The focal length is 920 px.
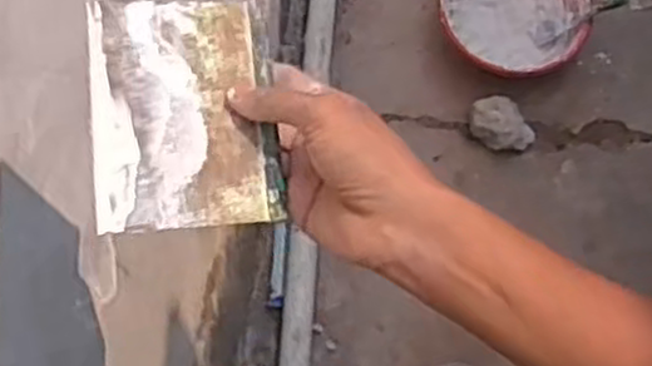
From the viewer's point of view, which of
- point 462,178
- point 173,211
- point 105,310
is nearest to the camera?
point 173,211

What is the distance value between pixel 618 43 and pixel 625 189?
1.024 feet

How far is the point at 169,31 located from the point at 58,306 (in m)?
0.328

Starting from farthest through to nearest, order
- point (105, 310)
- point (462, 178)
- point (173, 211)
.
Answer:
point (462, 178) → point (105, 310) → point (173, 211)

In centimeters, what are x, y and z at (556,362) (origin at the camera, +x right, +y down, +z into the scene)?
(10.2, 8.0, 40.9)

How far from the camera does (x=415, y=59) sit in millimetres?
1571

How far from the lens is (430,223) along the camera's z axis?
0.412 metres

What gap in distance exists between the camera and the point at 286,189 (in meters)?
0.465

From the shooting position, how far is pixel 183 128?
45.7 cm

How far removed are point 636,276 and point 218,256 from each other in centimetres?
67.4

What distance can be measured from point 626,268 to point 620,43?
17.40 inches

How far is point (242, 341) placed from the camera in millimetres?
1442

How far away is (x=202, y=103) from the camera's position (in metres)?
0.463

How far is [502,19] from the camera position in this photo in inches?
61.83

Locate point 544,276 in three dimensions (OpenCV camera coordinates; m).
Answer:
(0.098, 0.042, 0.409)

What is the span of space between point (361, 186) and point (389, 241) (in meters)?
0.028

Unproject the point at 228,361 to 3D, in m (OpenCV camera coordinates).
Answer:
(-0.142, 0.264, 1.419)

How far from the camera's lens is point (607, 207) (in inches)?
58.48

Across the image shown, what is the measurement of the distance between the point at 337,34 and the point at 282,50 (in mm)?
100

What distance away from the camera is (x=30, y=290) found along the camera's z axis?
26.12 inches

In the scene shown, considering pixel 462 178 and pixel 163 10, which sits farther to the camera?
pixel 462 178
